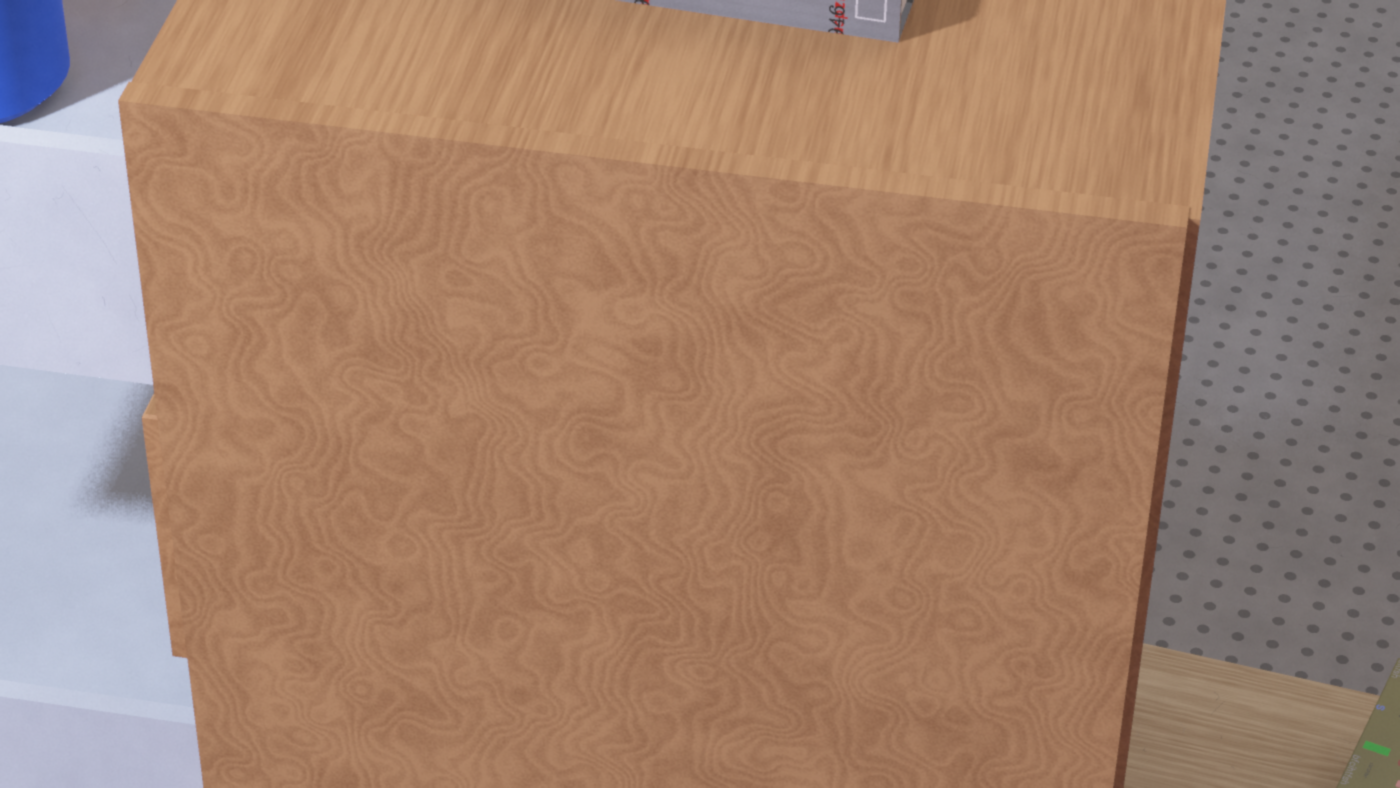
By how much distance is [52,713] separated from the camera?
46.07 inches

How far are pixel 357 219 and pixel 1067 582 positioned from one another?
0.805 feet

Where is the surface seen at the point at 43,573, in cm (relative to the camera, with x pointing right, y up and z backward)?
(-26.9, -7.4, -134.7)

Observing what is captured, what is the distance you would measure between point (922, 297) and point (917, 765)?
19.4 cm

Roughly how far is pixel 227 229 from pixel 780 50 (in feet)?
0.575

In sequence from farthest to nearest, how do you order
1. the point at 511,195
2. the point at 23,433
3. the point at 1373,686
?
1. the point at 1373,686
2. the point at 23,433
3. the point at 511,195

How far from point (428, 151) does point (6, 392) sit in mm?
532

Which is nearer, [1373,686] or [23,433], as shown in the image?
[23,433]

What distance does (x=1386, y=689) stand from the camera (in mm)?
1589

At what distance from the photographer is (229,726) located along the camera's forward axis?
1.132 metres

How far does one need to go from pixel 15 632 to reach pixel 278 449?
1.047 feet

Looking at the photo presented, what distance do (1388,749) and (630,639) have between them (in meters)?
0.607

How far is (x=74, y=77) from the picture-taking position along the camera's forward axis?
3.899 feet

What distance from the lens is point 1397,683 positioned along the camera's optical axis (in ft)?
5.223

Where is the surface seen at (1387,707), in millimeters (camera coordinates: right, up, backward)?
(330, -151, -1579)

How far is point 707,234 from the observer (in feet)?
3.143

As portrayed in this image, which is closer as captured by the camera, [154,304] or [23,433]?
[154,304]

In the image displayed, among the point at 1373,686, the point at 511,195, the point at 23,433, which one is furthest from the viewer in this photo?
the point at 1373,686

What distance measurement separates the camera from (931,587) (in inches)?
40.55

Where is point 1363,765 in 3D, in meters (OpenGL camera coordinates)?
(0.313, -0.175, -1.550)

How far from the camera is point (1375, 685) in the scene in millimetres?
2811

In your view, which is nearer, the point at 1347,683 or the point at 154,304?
the point at 154,304

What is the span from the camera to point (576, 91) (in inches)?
38.35
